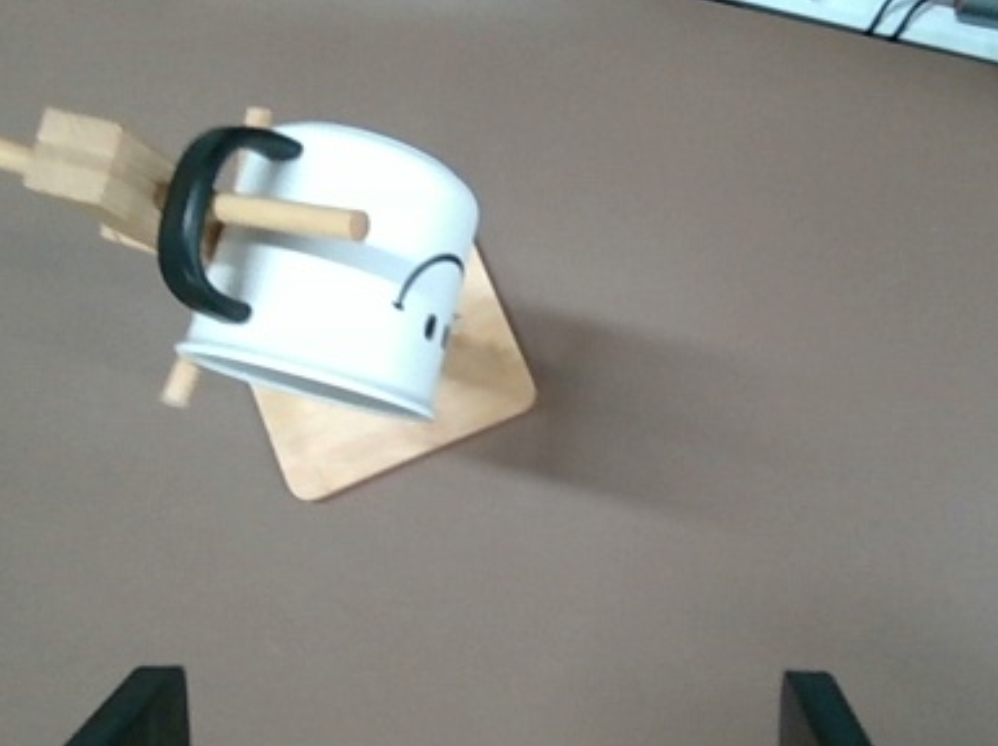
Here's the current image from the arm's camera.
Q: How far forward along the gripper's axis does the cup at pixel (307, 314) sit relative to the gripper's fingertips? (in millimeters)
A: About 167 millimeters.
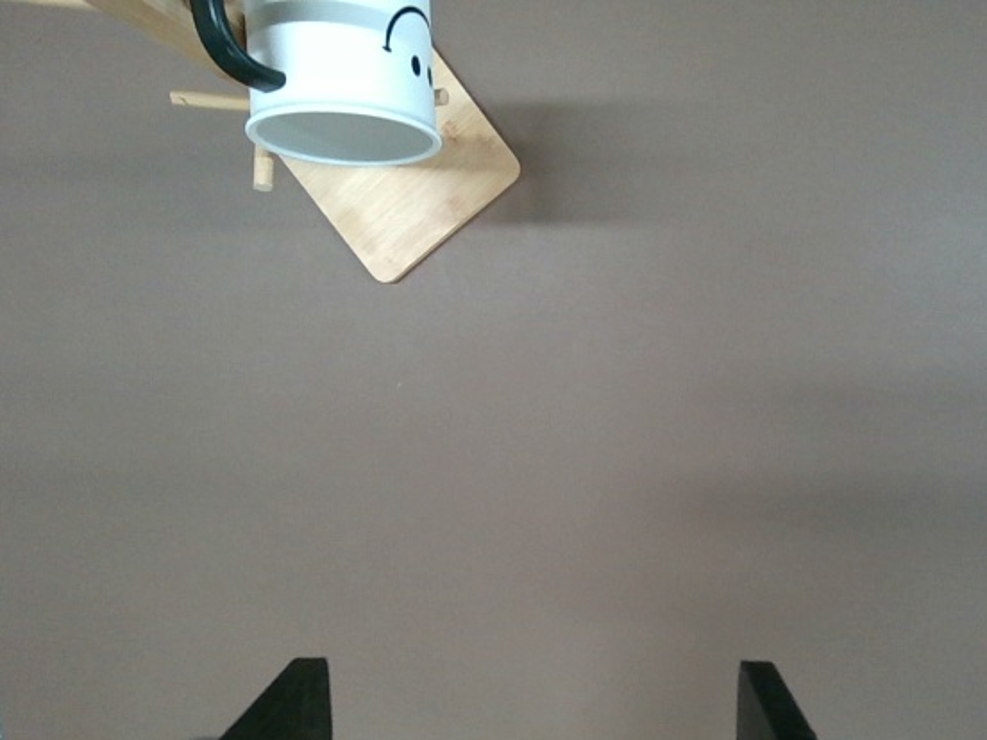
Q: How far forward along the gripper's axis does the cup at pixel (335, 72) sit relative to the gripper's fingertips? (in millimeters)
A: About 163 millimeters.
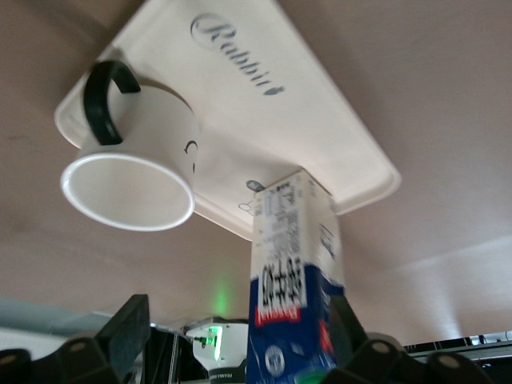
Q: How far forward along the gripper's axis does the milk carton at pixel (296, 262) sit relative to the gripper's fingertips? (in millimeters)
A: About 121 millimeters.
